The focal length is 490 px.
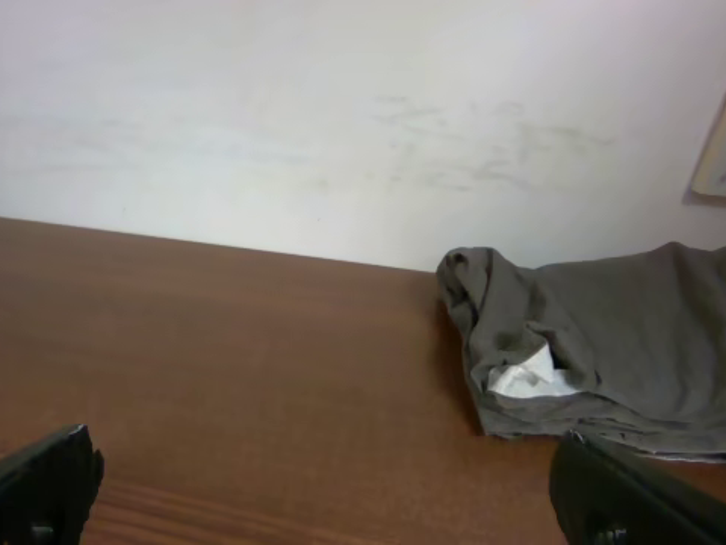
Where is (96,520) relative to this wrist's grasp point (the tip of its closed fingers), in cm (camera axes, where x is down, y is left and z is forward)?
(11.0, 14.8, 17.9)

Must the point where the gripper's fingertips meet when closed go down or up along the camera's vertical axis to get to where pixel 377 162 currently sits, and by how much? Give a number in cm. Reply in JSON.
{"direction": "up", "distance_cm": 16.5}

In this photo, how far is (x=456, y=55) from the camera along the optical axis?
534 millimetres

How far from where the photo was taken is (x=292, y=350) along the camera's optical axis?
45.2 centimetres

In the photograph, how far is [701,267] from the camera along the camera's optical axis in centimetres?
47.4

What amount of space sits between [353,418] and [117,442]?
171mm

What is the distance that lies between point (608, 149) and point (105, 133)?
59.9 centimetres

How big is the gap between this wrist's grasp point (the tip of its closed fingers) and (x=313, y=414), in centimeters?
29.4

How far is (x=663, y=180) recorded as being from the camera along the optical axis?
1.898 feet

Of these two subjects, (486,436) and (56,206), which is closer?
(486,436)

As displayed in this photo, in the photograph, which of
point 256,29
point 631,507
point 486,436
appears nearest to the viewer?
point 631,507

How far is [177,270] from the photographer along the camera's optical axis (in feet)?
1.861

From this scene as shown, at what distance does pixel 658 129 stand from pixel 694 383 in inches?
11.64

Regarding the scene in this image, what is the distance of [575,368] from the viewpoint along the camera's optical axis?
1.242 feet

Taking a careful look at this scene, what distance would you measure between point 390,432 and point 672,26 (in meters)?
0.488

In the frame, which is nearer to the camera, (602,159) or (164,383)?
(164,383)

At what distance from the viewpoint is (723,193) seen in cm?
57.5

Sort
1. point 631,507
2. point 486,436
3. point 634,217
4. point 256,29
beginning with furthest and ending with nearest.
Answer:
point 634,217 > point 256,29 > point 486,436 > point 631,507

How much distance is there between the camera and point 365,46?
1.754 feet

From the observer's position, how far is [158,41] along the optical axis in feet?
1.781

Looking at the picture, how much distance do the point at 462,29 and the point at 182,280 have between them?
408mm

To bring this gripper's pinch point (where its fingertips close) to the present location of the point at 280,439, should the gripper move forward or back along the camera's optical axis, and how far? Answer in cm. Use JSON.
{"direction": "forward", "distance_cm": 25.6}

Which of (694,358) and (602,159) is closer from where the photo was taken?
(694,358)

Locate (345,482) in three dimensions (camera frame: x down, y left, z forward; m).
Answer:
(0.138, 0.012, 0.323)

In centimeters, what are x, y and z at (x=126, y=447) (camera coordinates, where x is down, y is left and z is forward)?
(12.0, 16.3, 32.4)

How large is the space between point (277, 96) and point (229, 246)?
20.5cm

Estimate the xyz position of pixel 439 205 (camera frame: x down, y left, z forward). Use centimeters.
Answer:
(-8.2, -9.1, 60.5)
